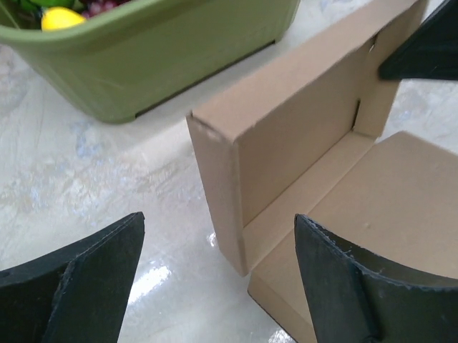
The straight-line distance between the gripper tips and the box at (283, 142) is 8.9 cm.
The straight-line distance between the gripper tips and the green tub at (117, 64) is 19.7 cm.
